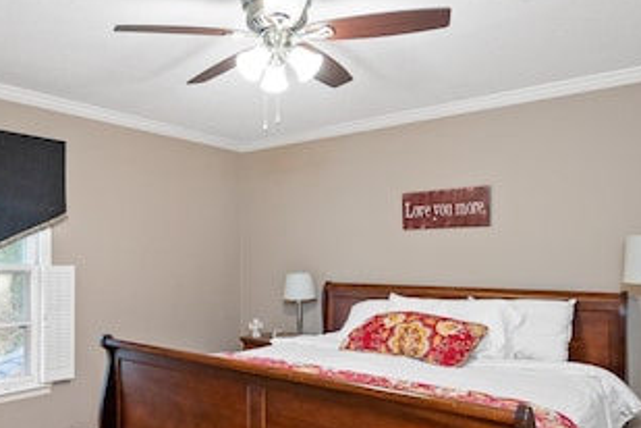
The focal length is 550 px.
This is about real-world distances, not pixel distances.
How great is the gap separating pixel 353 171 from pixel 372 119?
16.0 inches

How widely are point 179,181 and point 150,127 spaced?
493 mm

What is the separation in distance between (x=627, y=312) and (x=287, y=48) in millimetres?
2498

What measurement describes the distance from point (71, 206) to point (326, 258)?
2.02 metres

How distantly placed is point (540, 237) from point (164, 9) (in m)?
2.63

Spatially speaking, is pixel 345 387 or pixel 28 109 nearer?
pixel 345 387

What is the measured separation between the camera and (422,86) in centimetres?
364

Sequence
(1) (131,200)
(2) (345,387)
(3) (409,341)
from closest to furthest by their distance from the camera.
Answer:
(2) (345,387) < (3) (409,341) < (1) (131,200)

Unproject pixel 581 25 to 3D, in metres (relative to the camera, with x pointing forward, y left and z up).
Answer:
(2.91, -1.14, 0.82)

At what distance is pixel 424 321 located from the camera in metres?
3.39

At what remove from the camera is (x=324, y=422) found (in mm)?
1956

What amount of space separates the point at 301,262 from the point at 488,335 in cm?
173

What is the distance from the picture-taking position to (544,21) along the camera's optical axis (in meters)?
2.83

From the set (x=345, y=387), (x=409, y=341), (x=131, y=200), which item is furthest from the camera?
(x=131, y=200)

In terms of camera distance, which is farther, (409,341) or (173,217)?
(173,217)

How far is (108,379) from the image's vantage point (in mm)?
2629

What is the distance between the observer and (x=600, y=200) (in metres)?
3.62

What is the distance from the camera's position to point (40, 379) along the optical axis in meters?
3.27

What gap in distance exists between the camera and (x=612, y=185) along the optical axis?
3.59 m

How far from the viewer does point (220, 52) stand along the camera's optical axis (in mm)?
2945

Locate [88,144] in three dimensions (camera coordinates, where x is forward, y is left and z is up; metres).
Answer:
(3.74, 1.64, 0.48)

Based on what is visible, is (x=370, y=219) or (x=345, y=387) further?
(x=370, y=219)

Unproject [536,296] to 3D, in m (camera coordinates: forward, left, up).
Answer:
(3.62, -1.26, -0.52)
